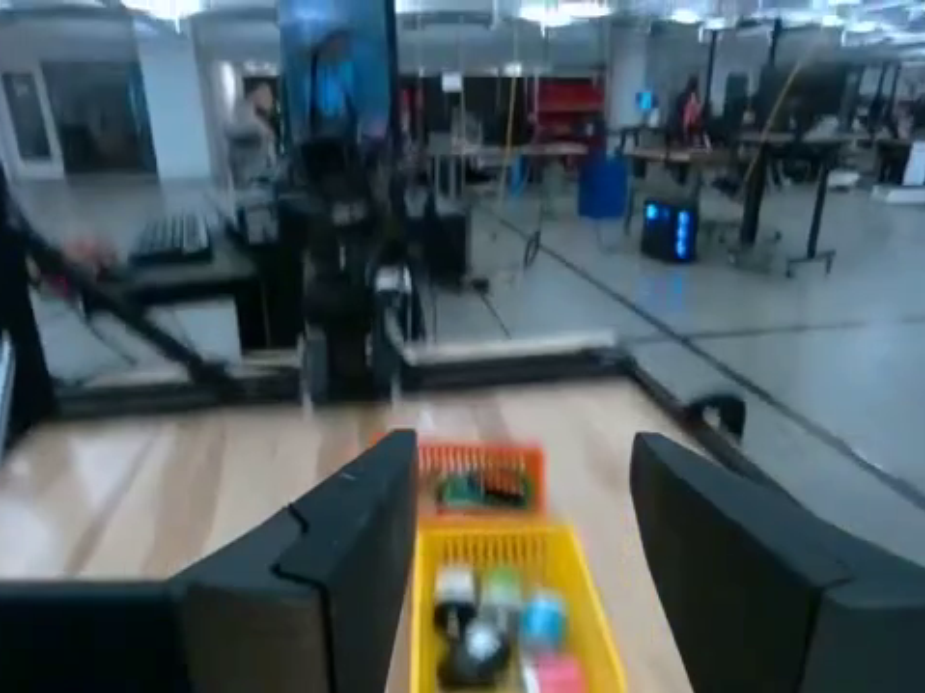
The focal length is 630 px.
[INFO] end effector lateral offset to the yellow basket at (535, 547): 4 centimetres right
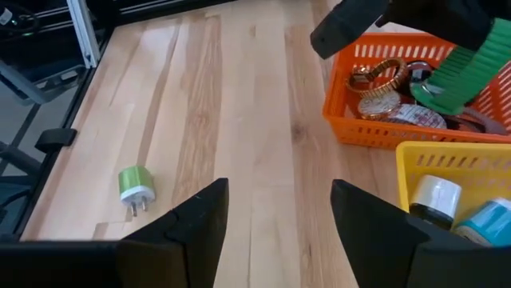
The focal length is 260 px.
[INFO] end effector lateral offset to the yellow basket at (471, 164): 16 centimetres right
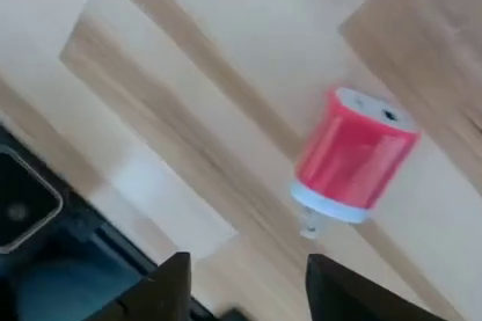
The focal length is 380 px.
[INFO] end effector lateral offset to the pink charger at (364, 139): 3 centimetres right
